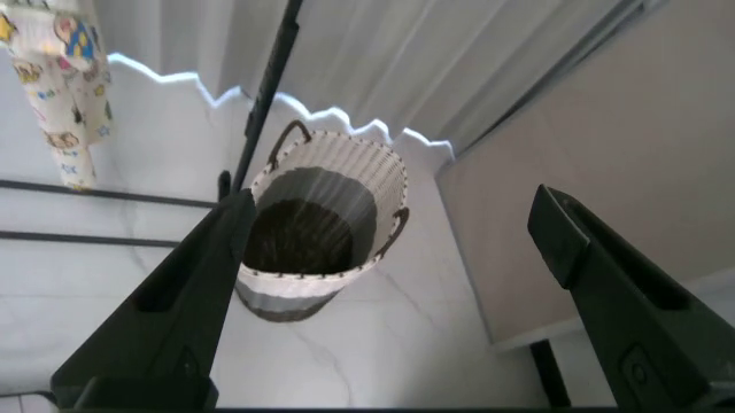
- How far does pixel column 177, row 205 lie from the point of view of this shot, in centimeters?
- ~110.4 centimeters
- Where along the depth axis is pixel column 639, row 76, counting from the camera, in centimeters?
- ~108.3 centimeters
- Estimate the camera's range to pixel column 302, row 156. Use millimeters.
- ~937 millimeters
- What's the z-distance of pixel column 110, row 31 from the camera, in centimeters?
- ~114.4 centimeters
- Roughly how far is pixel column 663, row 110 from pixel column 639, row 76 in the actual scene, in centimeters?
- ~13.3 centimeters
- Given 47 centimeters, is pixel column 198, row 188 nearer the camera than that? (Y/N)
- N
